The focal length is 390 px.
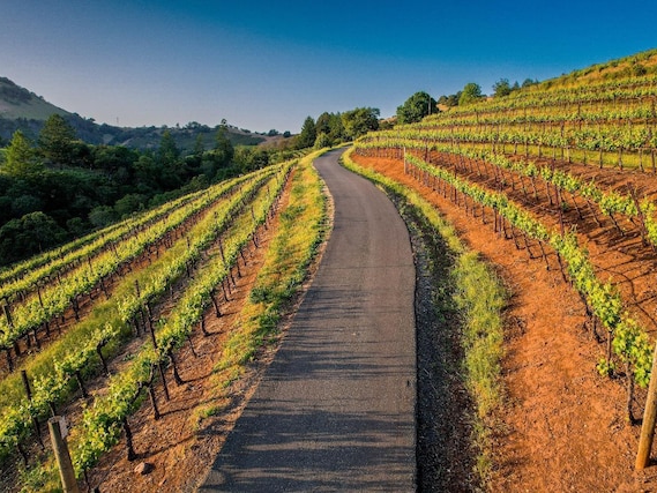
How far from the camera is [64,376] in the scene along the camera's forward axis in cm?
1383

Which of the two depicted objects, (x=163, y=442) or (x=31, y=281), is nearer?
(x=163, y=442)

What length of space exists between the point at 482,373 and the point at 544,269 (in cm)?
630

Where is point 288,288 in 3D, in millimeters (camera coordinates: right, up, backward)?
(-1730, -1787, -16978)

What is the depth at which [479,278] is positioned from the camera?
15.6m

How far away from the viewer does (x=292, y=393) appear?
10365mm

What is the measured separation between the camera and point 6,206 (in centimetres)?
5949

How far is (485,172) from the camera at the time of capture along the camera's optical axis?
101ft

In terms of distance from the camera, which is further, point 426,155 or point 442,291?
point 426,155

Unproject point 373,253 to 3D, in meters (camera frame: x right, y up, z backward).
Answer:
(2.30, -0.35, -20.07)

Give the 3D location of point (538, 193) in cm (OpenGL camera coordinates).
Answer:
(1226, 310, -2292)

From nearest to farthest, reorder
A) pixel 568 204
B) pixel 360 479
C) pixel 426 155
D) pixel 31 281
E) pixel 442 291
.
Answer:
pixel 360 479
pixel 442 291
pixel 568 204
pixel 31 281
pixel 426 155

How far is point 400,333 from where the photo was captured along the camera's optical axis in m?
12.6

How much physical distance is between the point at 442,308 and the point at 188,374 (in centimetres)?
901

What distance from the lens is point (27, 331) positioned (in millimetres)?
17865

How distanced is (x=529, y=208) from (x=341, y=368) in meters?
15.5

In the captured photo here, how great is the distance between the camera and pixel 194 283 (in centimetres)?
2166

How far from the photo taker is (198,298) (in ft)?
52.0

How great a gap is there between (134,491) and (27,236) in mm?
54864

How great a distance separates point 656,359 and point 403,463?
191 inches

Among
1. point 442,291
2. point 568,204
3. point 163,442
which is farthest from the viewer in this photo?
point 568,204

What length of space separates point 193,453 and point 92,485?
2.41 meters
